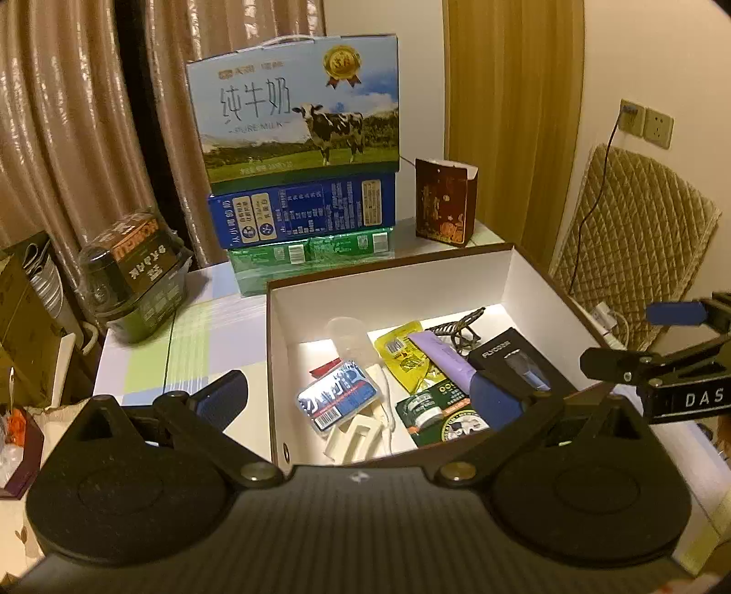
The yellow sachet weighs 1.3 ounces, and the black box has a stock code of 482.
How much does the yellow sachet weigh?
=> The yellow sachet weighs 1.3 ounces.
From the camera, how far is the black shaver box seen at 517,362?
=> Roughly 36.9 cm.
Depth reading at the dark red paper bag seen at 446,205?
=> Roughly 59.5 cm from the viewpoint.
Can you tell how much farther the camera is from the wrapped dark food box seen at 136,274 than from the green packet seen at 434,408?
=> Something like 8.0 cm.
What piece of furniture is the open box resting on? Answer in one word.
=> Table
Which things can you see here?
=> There is an open box of small items, a stack of cartons with a milk carton on top, a dark red-brown box, a quilted chair and some curtains.
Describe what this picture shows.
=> A black gripper is in front of an open white-lined box holding packets and small household items, with stacked cartons behind it and curtains in the background.
